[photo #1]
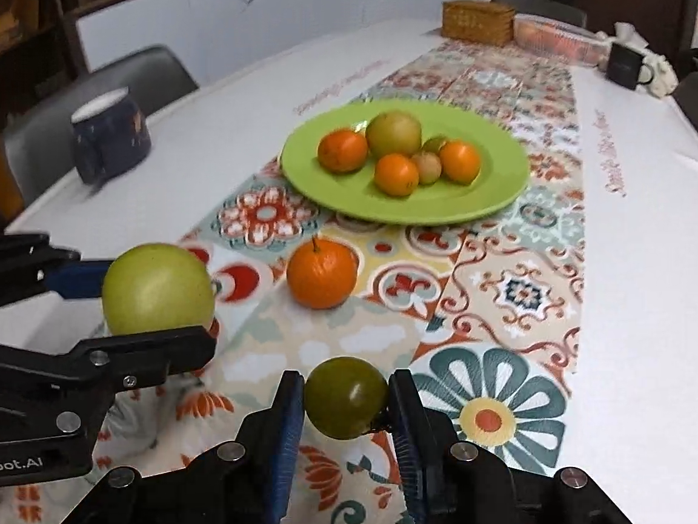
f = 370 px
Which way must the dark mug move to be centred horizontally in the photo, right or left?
right

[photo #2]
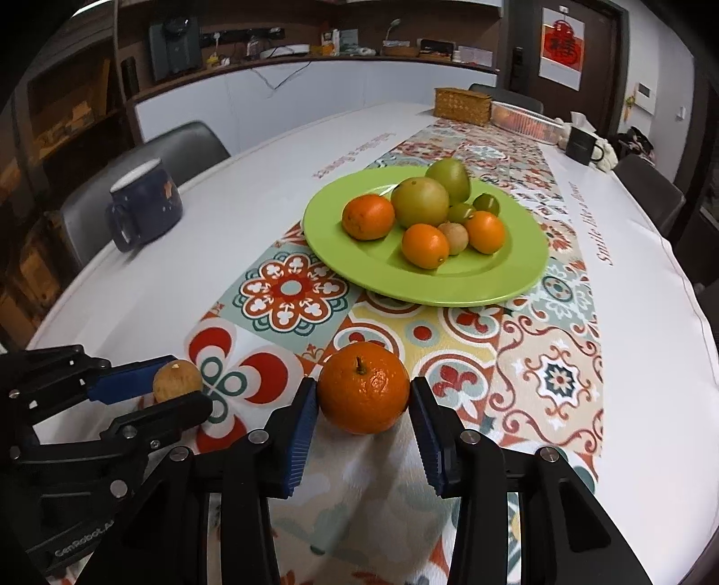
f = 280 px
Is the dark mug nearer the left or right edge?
left

